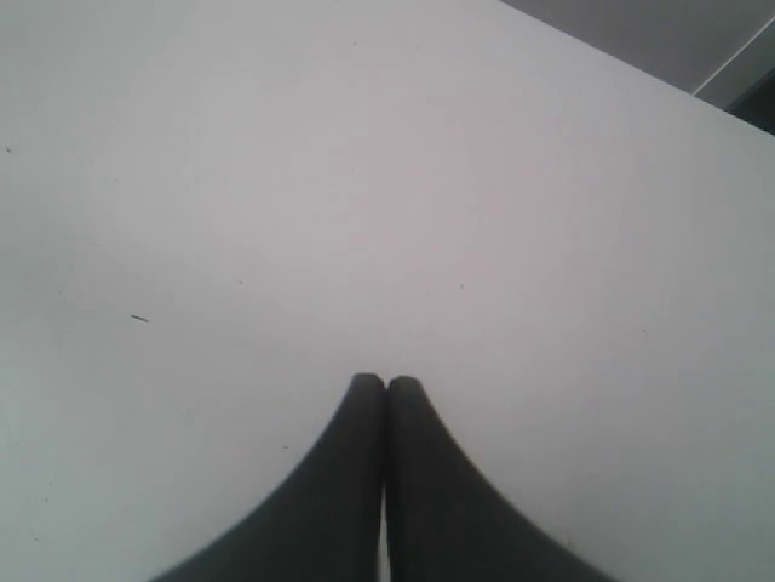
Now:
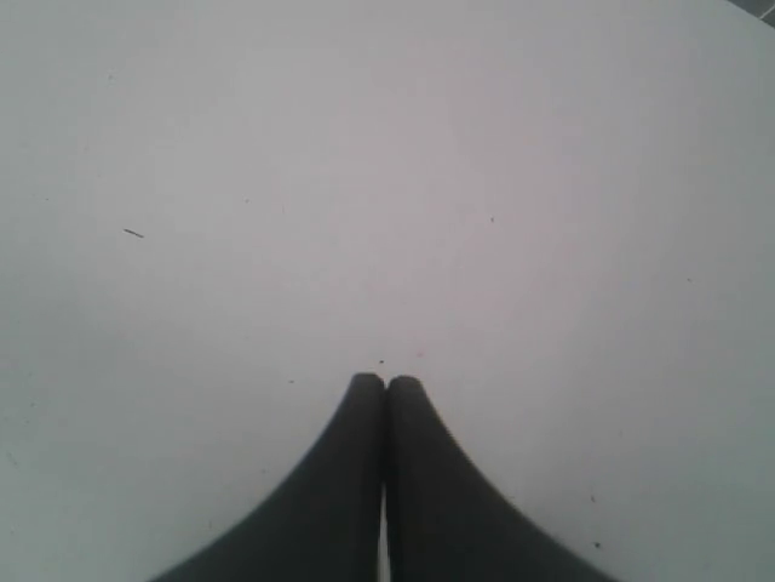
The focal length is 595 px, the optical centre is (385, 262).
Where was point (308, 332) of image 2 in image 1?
[301, 402]
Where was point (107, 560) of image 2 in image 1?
out of view
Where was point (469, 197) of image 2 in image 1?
[441, 270]
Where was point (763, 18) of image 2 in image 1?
[694, 97]
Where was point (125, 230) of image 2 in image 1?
[134, 319]
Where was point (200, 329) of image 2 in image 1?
[203, 405]
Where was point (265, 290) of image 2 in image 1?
[261, 366]
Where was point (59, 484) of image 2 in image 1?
[79, 557]
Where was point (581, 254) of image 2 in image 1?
[545, 316]
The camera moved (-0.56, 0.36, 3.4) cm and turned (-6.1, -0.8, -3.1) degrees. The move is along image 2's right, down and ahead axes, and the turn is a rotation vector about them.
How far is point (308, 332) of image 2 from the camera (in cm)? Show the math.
Match in image 1: (301, 402)
Lens distortion: small
With the camera's turn undone = (301, 402) rotated by (6.1, 0.8, 3.1) degrees = (305, 332)
Shift in x = 305 - 308 = -3 px, too small to triangulate
Estimated depth: about 26.5 cm
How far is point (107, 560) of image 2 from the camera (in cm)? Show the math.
Match in image 1: out of view, so can't triangulate
Estimated depth: about 22.4 cm
